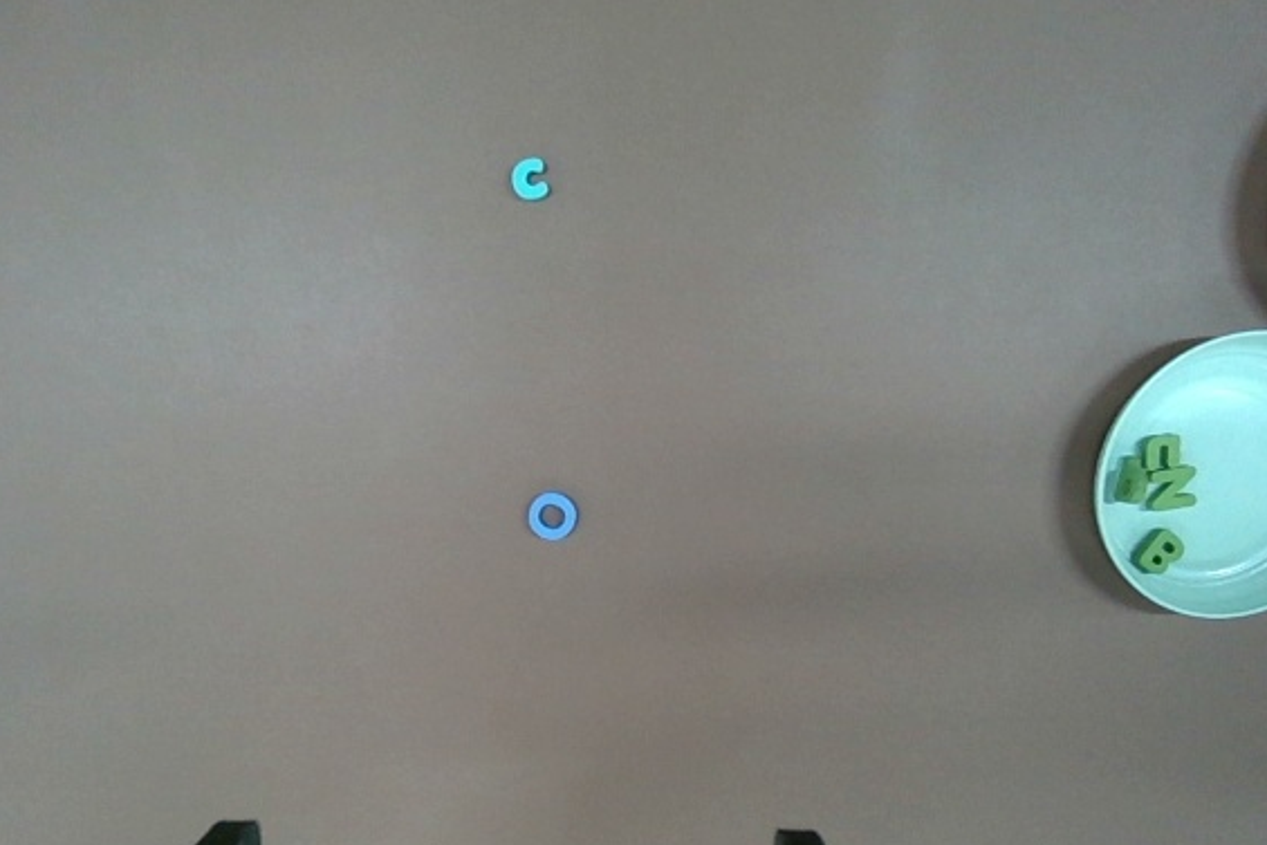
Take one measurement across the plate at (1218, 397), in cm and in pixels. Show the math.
Real size ≈ 18.4 cm
Edge pixels: (1189, 350), (1189, 615)
Apparent size = 615 - 350 = 265 px
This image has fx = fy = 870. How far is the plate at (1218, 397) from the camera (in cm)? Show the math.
Depth = focal length · real size / apparent size = 870 · 18.4 / 265 = 60.4 cm
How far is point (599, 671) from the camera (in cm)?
62.9
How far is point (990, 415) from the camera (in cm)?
59.9
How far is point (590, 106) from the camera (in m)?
0.55
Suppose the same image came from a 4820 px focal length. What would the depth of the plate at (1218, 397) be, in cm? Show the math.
Depth = focal length · real size / apparent size = 4820 · 18.4 / 265 = 334.7 cm
